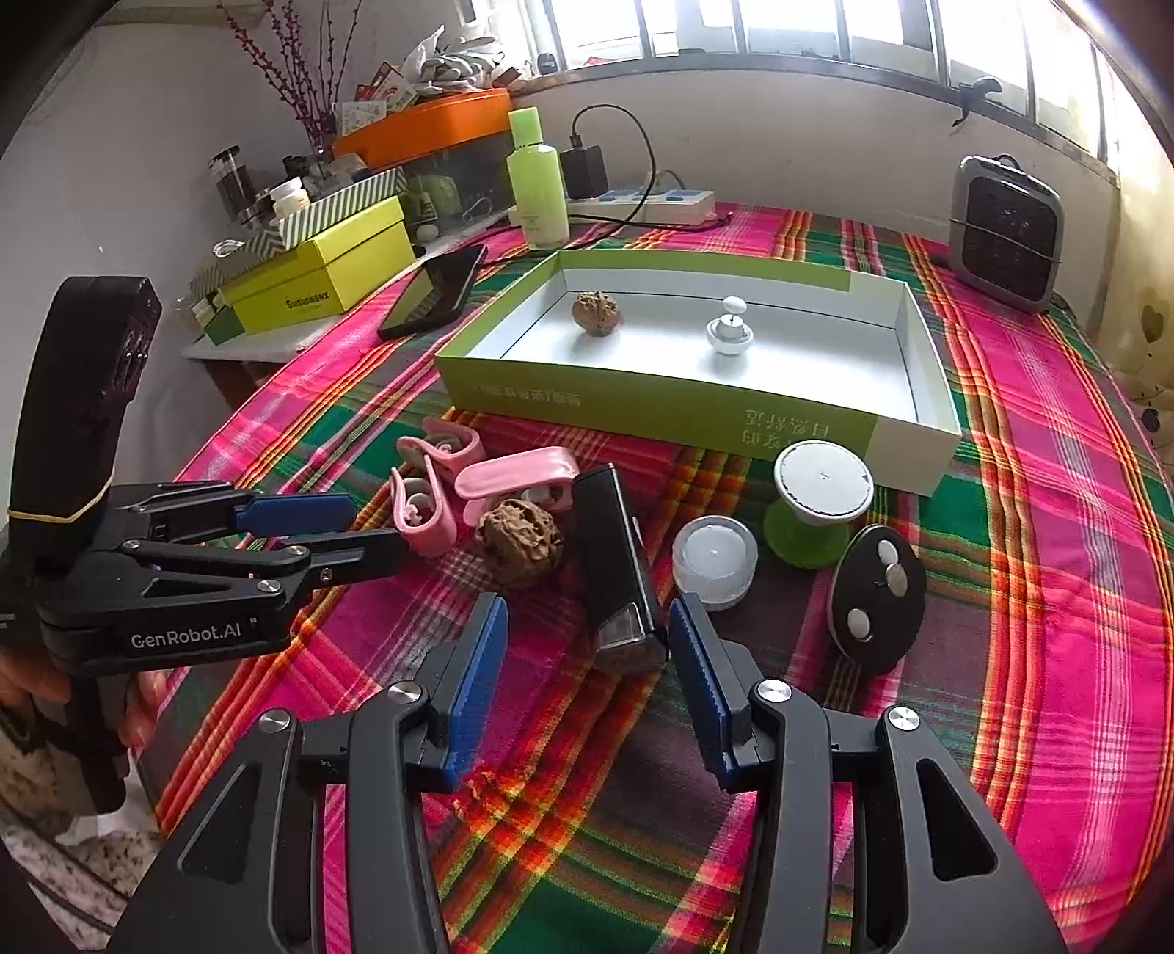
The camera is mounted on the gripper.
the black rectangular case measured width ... 19 mm
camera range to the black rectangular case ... 129 mm
